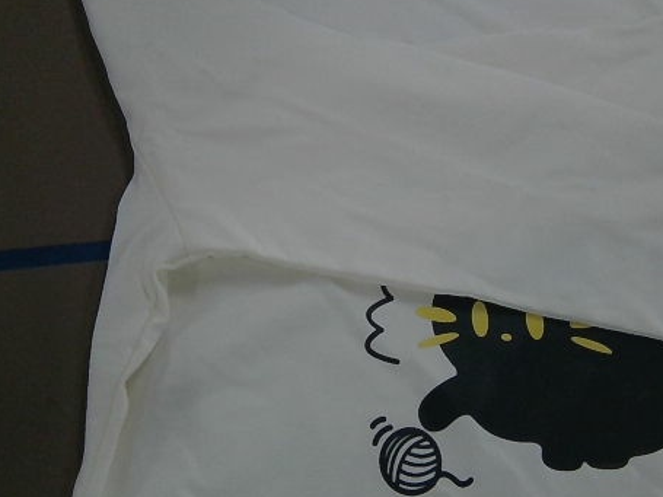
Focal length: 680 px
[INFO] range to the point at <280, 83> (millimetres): 381
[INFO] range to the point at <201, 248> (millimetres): 342
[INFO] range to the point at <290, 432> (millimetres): 318
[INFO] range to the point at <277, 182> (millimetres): 360
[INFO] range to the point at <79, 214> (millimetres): 341
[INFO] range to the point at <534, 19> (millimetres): 423
